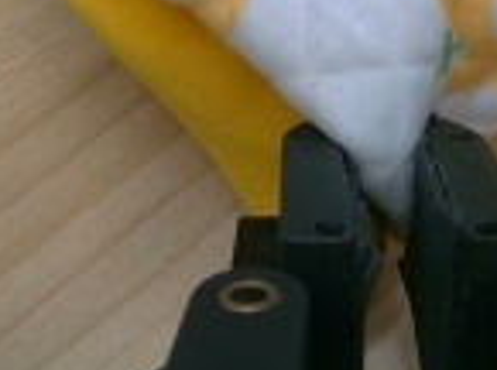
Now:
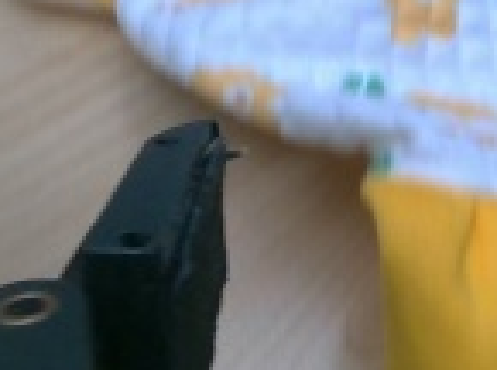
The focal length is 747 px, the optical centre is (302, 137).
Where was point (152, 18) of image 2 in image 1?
moved
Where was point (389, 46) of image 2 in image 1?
moved
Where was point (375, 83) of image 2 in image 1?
moved
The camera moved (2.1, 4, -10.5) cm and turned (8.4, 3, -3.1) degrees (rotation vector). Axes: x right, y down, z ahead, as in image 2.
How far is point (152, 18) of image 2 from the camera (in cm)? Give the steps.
Match in image 1: it moved, so can't triangulate
Estimated depth ≈ 22.3 cm
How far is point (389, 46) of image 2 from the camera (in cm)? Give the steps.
Match in image 1: it moved, so can't triangulate
Estimated depth ≈ 22.0 cm
